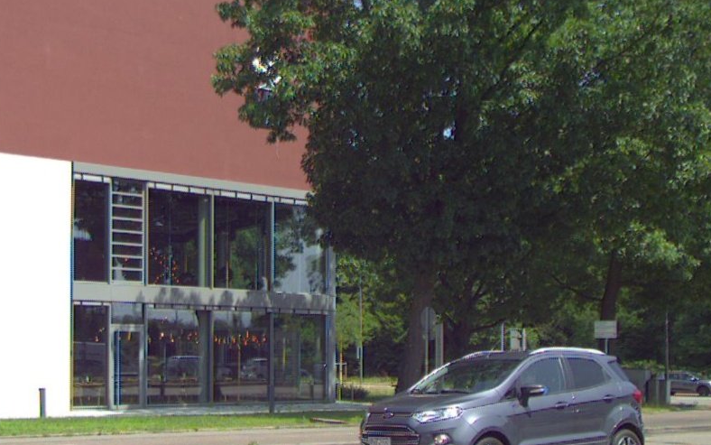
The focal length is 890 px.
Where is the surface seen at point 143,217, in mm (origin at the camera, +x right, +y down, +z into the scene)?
(-8045, -245, 33194)

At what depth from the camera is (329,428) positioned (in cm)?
1827

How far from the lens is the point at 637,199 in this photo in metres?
28.0

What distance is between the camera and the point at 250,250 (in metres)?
34.6

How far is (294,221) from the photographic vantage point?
40.4 metres

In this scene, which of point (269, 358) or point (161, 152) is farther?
point (269, 358)

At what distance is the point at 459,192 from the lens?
23442mm

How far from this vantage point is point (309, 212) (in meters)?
25.5

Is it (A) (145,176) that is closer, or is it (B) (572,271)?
(A) (145,176)

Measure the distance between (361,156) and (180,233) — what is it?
391 inches

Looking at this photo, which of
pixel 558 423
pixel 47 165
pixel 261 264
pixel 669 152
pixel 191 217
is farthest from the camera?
pixel 261 264

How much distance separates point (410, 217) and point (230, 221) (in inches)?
416

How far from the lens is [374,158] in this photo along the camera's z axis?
74.1ft

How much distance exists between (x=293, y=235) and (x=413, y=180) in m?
18.8

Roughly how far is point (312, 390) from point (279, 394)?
192 cm

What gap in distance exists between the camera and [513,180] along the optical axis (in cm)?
2304

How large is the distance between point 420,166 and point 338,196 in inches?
125

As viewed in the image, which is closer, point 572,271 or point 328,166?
point 328,166

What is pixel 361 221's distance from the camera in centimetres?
2398

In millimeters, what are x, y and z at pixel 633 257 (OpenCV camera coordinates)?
(10580, 1440, 37225)

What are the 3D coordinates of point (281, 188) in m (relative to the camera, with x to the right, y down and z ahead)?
(-2.60, -1.14, 31.00)

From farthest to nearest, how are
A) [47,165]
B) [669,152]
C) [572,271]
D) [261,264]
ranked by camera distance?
[572,271], [261,264], [47,165], [669,152]

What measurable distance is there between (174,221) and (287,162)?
5.02 meters
